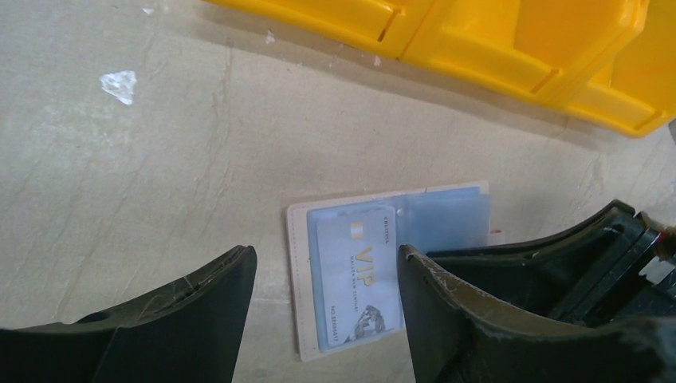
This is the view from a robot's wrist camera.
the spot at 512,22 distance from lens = 0.261 meters
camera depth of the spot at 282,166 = 0.210 meters
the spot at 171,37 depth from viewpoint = 0.182 meters
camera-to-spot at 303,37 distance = 0.207 meters
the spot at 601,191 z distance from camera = 0.321 meters
